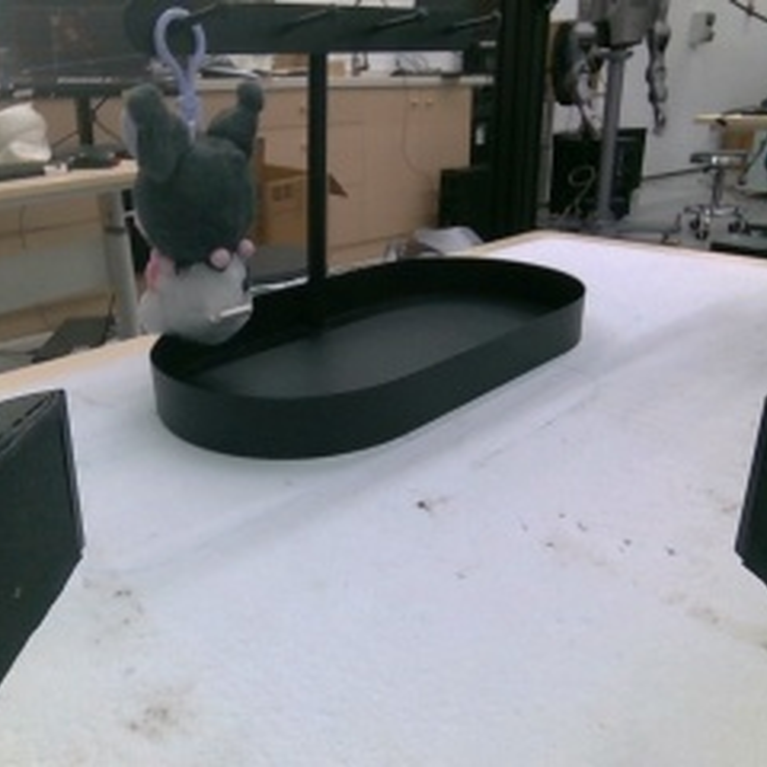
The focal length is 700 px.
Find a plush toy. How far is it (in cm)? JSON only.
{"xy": [196, 177], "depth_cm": 32.5}
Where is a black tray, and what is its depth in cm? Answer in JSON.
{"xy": [369, 349], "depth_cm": 42.9}
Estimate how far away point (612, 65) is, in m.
3.374
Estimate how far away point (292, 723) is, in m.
0.179
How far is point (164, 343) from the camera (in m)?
0.370
